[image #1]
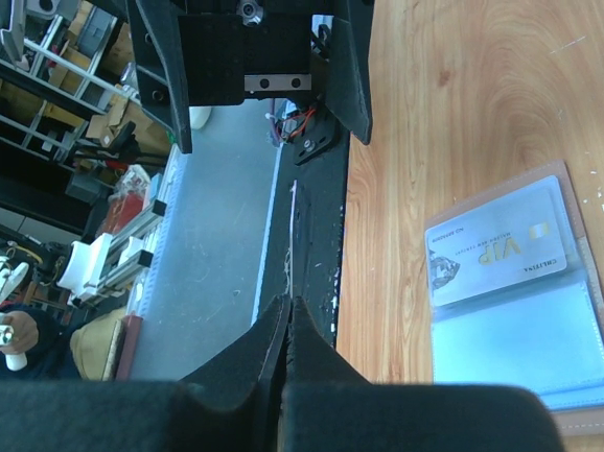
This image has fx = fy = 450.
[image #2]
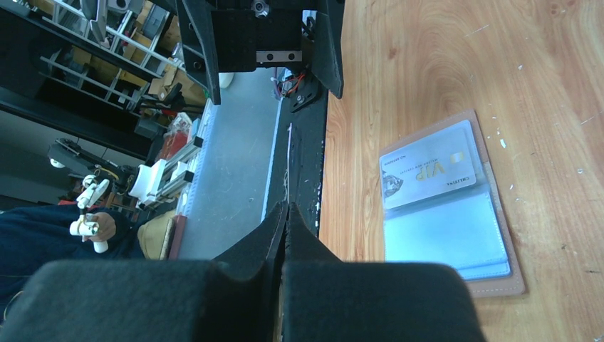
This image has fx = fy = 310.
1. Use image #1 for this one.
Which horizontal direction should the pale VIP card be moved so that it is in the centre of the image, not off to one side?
left
